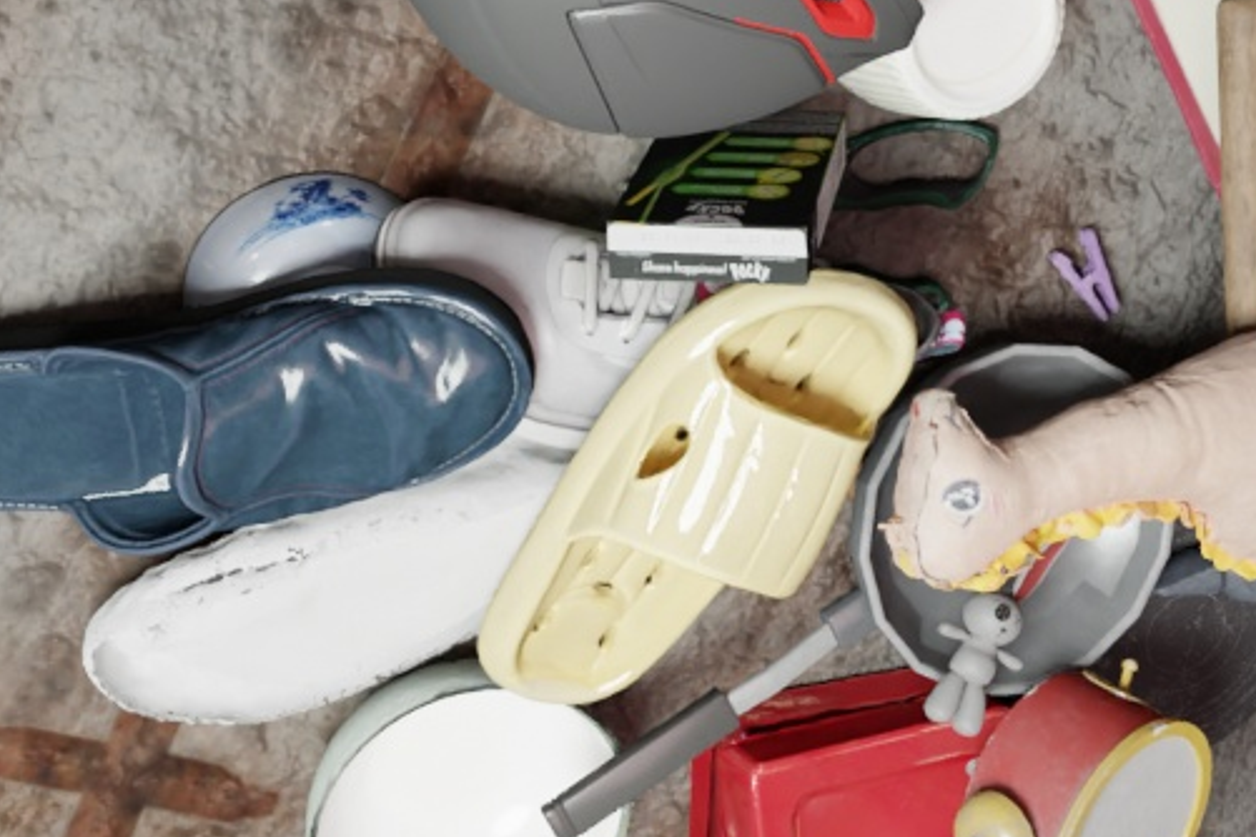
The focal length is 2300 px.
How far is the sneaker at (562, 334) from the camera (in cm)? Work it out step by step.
Edges: (386, 214), (612, 398)
Real size parallel to the image plane ≈ 12.7 cm
Size in the image = √((612 - 386)² + (398 - 214)²) = 291 px
Distance from the camera = focal length × real size / size in the image = 2300 × 12.7 / 291 = 100.4 cm
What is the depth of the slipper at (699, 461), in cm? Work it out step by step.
Edges: (839, 270), (577, 706)
Real size parallel to the image plane ≈ 21.5 cm
Size in the image = √((839 - 577)² + (706 - 270)²) = 509 px
Distance from the camera = focal length × real size / size in the image = 2300 × 21.5 / 509 = 97.2 cm
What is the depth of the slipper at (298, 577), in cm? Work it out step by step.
Edges: (82, 655), (560, 477)
Real size parallel to the image plane ≈ 22.7 cm
Size in the image = √((560 - 82)² + (655 - 477)²) = 510 px
Distance from the camera = focal length × real size / size in the image = 2300 × 22.7 / 510 = 102.4 cm
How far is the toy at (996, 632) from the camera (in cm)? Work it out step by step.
Edges: (1027, 549), (951, 727)
Real size parallel to the image plane ≈ 9.3 cm
Size in the image = √((1027 - 951)² + (727 - 549)²) = 194 px
Distance from the camera = focal length × real size / size in the image = 2300 × 9.3 / 194 = 110.3 cm
